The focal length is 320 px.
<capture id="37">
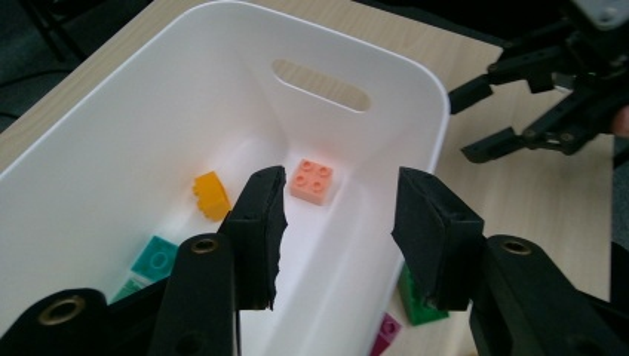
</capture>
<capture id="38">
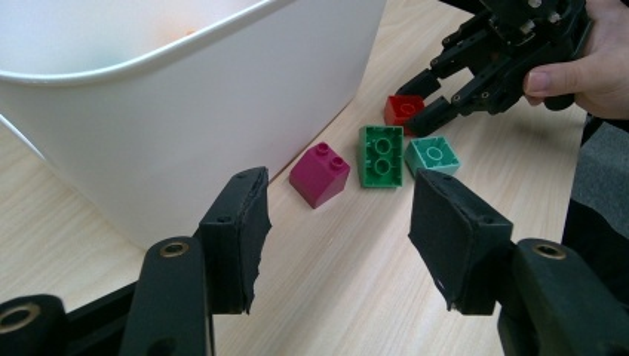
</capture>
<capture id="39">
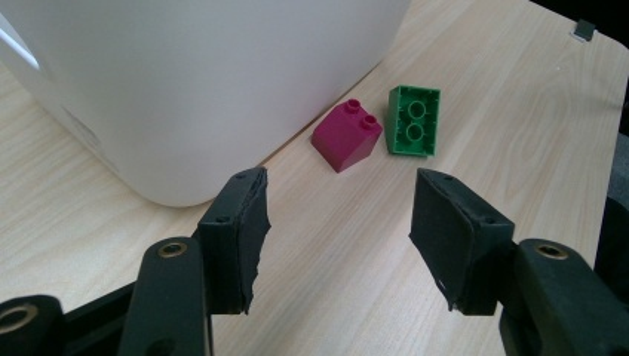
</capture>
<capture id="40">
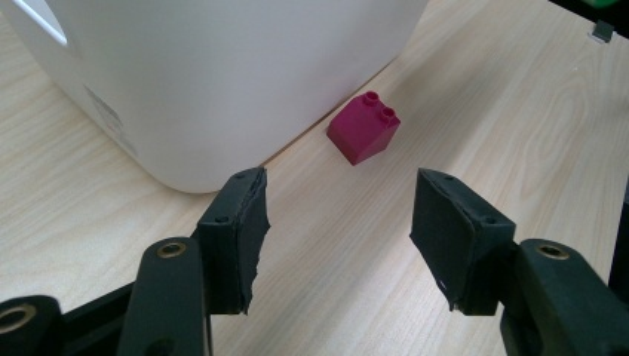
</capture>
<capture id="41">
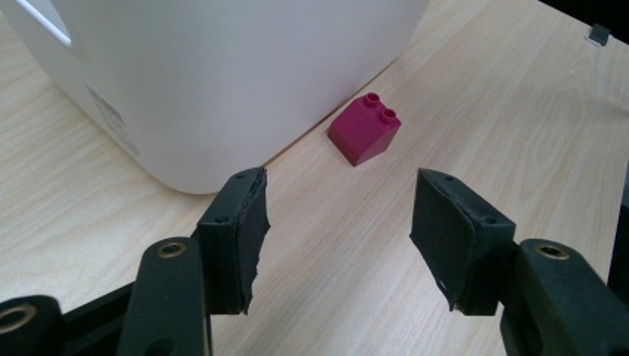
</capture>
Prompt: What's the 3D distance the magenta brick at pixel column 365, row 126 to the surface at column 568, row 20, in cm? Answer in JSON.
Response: {"answer_cm": 39.5}

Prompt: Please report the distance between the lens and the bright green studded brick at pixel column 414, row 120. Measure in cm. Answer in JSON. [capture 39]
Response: {"answer_cm": 23.2}

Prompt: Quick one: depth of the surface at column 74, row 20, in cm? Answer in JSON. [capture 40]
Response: {"answer_cm": 9.6}

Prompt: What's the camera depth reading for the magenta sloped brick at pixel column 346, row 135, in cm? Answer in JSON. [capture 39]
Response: {"answer_cm": 20.9}

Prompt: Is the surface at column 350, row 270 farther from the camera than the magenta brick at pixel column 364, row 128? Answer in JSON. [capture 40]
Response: {"answer": false}

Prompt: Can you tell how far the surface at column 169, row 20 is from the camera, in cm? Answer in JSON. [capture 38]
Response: {"answer_cm": 29.3}

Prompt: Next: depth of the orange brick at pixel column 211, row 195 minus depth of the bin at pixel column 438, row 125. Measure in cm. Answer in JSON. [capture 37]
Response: {"answer_cm": 9.1}

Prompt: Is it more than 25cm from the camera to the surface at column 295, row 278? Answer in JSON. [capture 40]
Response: {"answer": false}

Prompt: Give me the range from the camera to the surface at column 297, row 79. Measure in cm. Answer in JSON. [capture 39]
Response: {"answer_cm": 17.6}

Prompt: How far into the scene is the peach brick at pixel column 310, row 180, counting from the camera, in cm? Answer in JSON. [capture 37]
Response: {"answer_cm": 29.5}

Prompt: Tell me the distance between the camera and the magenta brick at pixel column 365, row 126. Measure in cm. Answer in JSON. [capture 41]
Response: {"answer_cm": 20.8}

